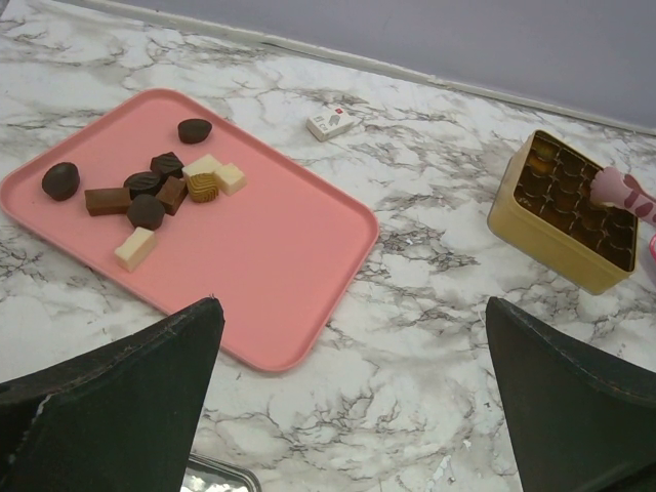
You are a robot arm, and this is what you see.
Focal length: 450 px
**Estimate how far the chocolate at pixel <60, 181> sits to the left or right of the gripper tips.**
Maybe 0.269 meters to the left.

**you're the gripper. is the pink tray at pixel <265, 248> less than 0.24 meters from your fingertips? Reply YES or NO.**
NO

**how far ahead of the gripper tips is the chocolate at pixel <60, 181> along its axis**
0.219 meters along the approach axis.

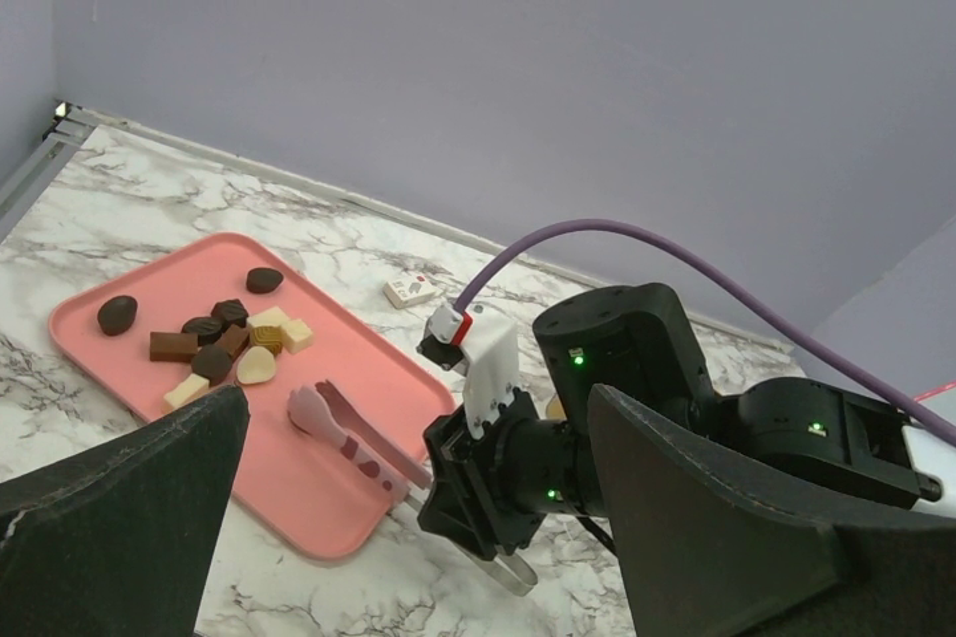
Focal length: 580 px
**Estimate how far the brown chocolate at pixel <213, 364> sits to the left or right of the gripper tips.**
Maybe 0.179 meters to the left.

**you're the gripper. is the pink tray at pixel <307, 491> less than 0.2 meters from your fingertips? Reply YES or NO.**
NO

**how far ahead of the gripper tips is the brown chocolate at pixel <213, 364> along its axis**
0.196 meters along the approach axis.

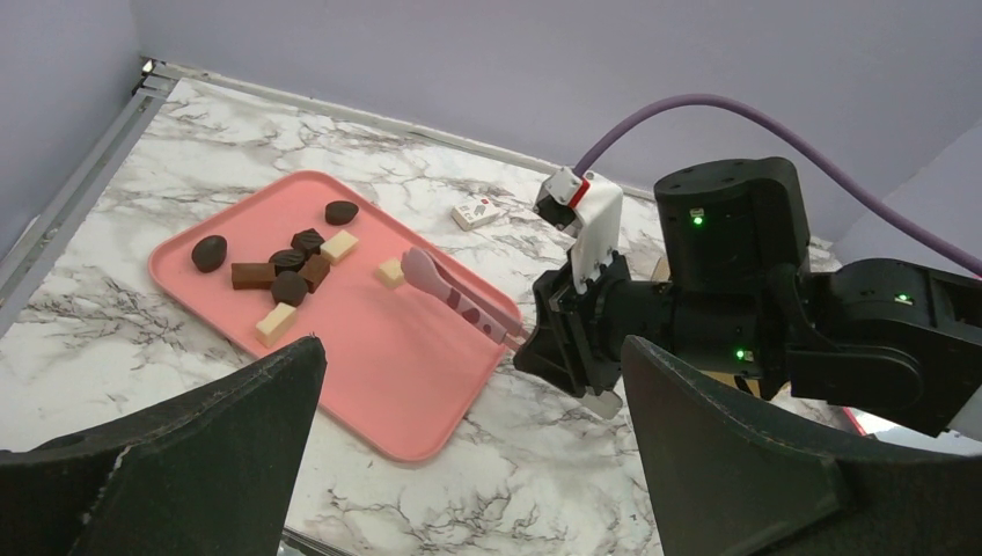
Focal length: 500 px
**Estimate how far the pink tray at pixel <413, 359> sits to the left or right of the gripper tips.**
Maybe 0.068 meters to the left.

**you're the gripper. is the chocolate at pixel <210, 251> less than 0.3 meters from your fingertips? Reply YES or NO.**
NO

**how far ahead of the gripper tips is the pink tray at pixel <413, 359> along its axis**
0.168 meters along the approach axis.

